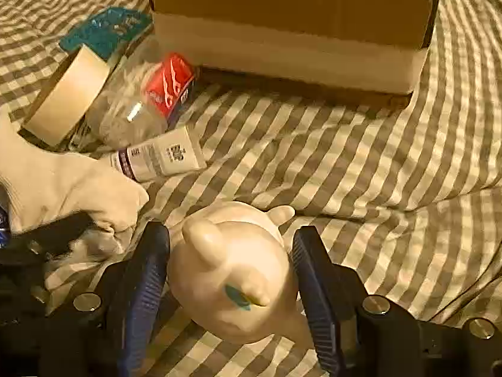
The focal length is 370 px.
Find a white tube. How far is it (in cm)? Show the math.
Position in the image: (166, 159)
Edge pixels: (144, 141), (159, 182)
Apparent size = sqrt((159 - 144)**2 + (182 - 141)**2) = 44 px
Physical size ~ 3.1 cm
Distance from the camera = focal length * physical size / apparent size = 370 * 3.1 / 44 = 26.1 cm
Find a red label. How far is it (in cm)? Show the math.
Position in the image: (166, 90)
Edge pixels: (152, 72), (186, 97)
Apparent size = sqrt((186 - 152)**2 + (97 - 72)**2) = 42 px
Physical size ~ 3.3 cm
Distance from the camera = focal length * physical size / apparent size = 370 * 3.3 / 42 = 29.1 cm
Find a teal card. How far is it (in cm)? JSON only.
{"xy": [107, 30], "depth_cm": 39.2}
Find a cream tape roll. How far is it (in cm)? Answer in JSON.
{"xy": [71, 96], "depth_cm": 25.2}
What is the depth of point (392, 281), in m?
0.19
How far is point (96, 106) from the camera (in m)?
0.27
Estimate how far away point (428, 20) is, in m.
0.21
